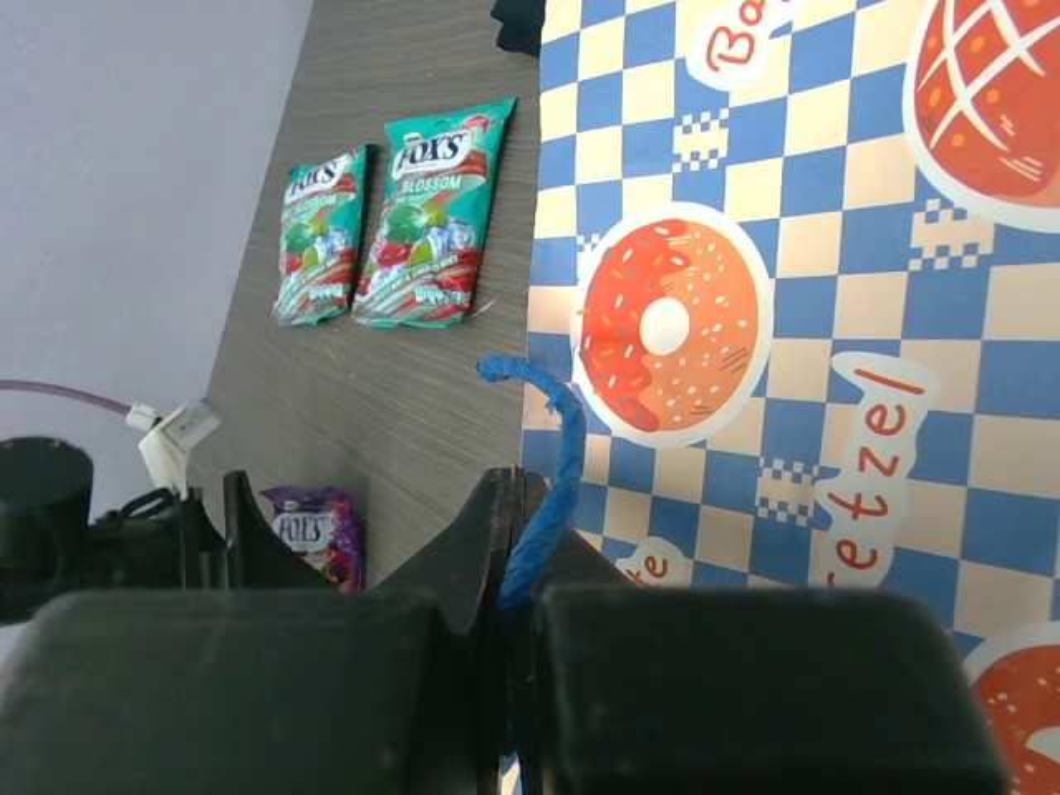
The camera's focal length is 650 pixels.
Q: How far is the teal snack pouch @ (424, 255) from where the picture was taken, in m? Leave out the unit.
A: 0.466
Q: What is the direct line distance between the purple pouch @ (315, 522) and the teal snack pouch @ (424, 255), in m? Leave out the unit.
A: 0.224
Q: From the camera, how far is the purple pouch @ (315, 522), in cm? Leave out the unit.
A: 51.0
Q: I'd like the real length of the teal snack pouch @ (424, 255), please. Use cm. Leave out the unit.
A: 16.0
